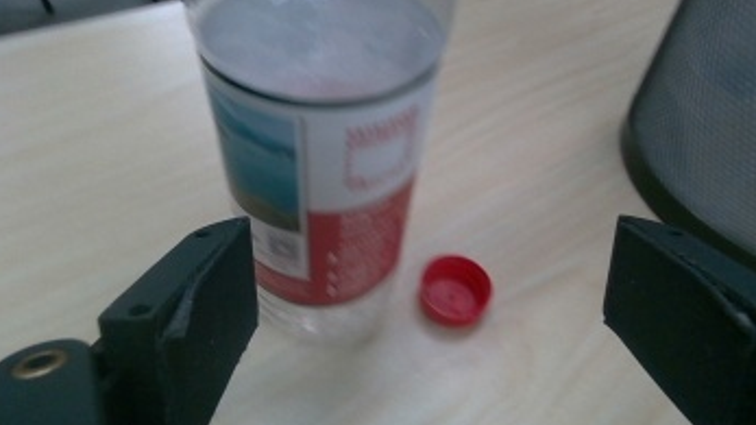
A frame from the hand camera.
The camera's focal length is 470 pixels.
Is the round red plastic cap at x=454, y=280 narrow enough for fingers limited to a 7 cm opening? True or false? true
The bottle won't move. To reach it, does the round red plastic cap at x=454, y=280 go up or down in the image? up
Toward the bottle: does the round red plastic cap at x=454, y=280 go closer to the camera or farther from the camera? closer
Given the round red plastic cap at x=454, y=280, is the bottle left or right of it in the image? left
